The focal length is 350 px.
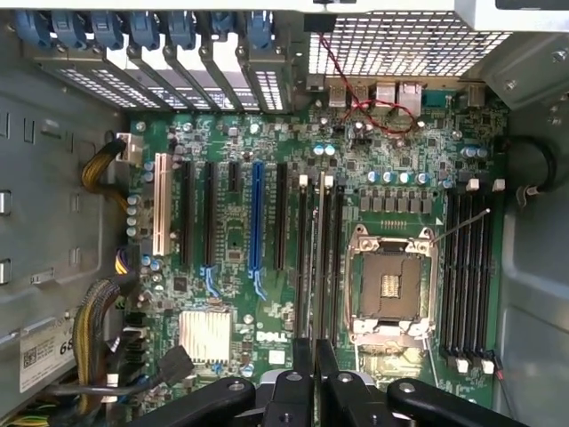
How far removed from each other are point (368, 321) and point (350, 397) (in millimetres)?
221

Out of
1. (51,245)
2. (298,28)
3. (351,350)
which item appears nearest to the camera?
(298,28)

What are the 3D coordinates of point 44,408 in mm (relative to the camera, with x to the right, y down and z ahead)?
(-176, 140, 254)

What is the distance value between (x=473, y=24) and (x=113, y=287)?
10.11 inches

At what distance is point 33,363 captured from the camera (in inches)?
8.59

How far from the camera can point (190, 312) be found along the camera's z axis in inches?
11.92

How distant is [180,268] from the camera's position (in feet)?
1.02

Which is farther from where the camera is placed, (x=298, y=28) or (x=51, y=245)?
(x=51, y=245)

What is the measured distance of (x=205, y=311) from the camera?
304 mm

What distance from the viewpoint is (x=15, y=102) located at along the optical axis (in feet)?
0.64

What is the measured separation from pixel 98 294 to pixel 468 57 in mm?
288

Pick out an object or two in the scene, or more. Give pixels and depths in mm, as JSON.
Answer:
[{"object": "processor socket", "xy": [391, 284], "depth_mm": 299}, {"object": "motherboard", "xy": [230, 151], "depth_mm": 304}]

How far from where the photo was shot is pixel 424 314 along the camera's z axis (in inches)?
11.75

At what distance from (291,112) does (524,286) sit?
229 millimetres

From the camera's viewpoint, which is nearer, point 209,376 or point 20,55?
point 20,55

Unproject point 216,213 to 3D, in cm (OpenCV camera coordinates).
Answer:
(-5.8, -0.4, 30.3)

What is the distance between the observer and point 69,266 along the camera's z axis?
24.7 centimetres

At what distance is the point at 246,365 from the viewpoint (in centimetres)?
30.9
